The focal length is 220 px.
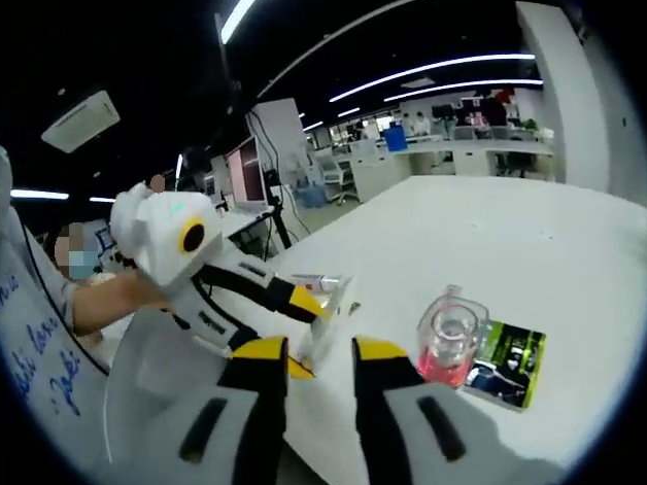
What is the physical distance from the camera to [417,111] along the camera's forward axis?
4.33m

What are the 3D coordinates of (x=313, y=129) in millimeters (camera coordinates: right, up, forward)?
(-259, 3050, 5266)

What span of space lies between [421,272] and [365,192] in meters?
2.82

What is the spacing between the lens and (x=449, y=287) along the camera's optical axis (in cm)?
28.8

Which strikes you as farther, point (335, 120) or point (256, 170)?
point (335, 120)

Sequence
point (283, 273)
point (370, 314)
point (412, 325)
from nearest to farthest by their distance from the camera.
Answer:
point (412, 325), point (370, 314), point (283, 273)

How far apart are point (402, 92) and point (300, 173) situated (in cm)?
346.7

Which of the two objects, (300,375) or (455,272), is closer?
(300,375)

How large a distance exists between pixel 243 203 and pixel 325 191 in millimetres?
2888

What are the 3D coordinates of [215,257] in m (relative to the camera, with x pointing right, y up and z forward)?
(-0.096, -0.014, 0.177)

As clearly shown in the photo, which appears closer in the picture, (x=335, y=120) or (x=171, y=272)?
(x=171, y=272)

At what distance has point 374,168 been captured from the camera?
108.23 inches

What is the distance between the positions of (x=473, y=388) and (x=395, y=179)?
2.75m

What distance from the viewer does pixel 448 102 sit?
3.76m

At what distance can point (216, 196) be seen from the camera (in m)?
1.42

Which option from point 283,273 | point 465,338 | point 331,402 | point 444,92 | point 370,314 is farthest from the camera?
point 444,92

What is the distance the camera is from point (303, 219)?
3362 millimetres

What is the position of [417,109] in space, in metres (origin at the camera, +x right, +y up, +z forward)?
(2.371, 3.322, 4.308)

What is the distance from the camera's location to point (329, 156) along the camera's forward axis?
10.928 ft

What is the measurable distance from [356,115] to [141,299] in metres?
6.01

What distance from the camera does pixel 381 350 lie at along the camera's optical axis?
3.28 inches

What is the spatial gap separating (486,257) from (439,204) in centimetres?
35.7

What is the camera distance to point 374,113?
489.6 centimetres
